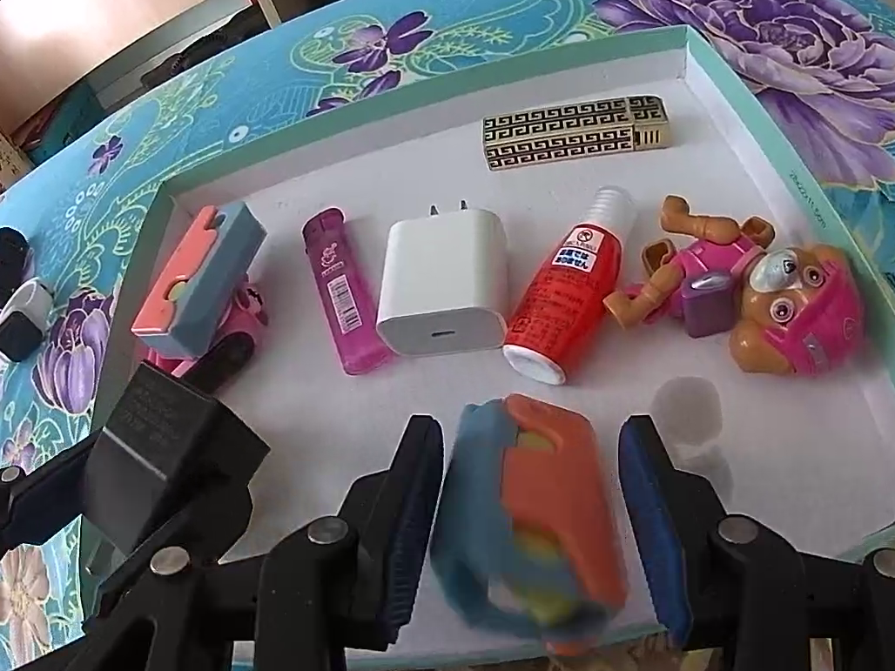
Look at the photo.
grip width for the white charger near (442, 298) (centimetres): 4.2
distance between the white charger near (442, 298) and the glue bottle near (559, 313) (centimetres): 3.7
